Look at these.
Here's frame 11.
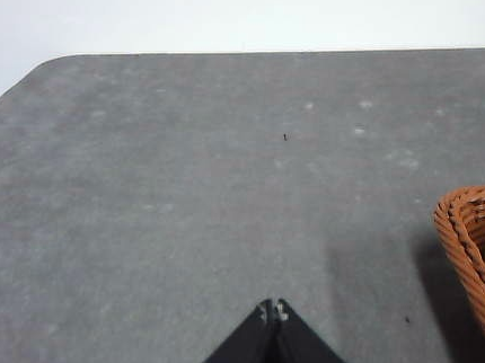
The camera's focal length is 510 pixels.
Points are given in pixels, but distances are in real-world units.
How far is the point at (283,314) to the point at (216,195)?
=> roughly 31.8 centimeters
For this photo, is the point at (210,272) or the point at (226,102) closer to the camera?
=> the point at (210,272)
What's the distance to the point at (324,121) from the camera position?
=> roughly 55.4 centimeters
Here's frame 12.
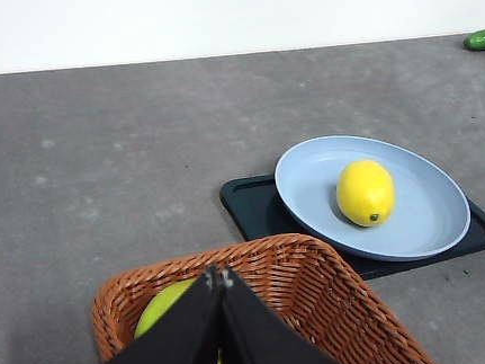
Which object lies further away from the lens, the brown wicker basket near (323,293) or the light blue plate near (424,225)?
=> the light blue plate
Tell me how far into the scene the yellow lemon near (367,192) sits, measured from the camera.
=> roughly 50.4 centimeters
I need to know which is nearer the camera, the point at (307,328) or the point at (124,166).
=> the point at (307,328)
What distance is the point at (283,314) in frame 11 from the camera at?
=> roughly 11.9 centimeters
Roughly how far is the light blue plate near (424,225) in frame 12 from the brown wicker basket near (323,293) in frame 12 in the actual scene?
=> roughly 19.2 centimeters
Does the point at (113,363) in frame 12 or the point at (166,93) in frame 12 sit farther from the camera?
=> the point at (166,93) in frame 12
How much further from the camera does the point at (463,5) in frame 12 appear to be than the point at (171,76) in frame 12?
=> roughly 26.3 centimeters
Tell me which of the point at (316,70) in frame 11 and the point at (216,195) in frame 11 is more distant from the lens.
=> the point at (316,70) in frame 11
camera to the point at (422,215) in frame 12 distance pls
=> roughly 56.2 centimeters
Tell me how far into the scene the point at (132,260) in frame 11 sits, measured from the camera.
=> roughly 36.7 centimeters
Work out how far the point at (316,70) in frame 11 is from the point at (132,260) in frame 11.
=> roughly 42.2 centimeters
